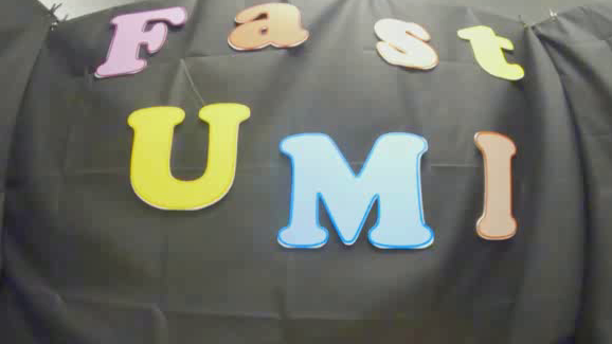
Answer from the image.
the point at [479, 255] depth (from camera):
34 inches
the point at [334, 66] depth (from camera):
42 inches
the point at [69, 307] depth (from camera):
29 inches
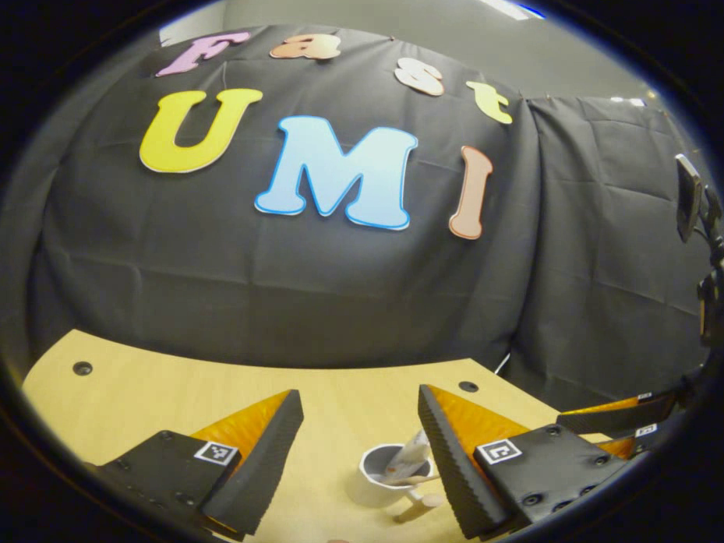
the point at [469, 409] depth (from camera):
4 inches
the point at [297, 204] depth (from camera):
24 inches
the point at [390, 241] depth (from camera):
27 inches
